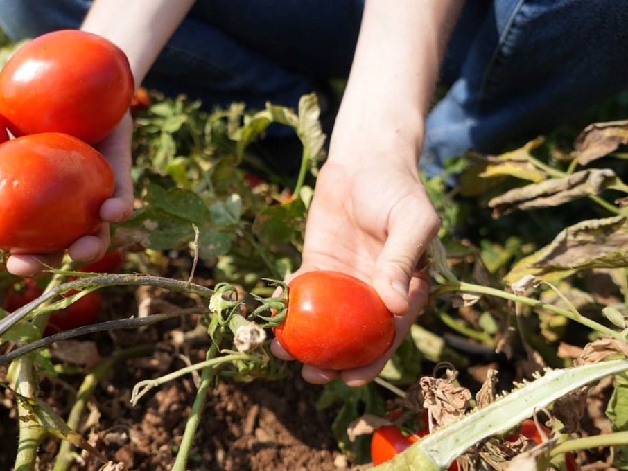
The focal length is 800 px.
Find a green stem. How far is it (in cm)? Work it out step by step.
Pixel: (534, 305)
Edge pixels: (442, 287), (624, 338)
Apparent span = sqrt((624 - 442)**2 + (338 - 287)**2) = 189 px
Actual span ~ 10.8 cm
Depth = focal length * actual span / apparent span = 800 * 10.8 / 189 = 45.7 cm
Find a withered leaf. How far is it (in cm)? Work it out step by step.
Pixel: (554, 192)
Edge pixels: (491, 207), (616, 177)
Apparent span = sqrt((616 - 491)**2 + (207 - 177)**2) = 129 px
Actual span ~ 9.1 cm
Depth = focal length * actual span / apparent span = 800 * 9.1 / 129 = 56.4 cm
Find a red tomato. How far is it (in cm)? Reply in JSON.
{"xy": [37, 192], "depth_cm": 43.2}
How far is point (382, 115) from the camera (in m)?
0.535
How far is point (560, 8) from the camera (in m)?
0.596
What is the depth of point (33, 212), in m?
0.433
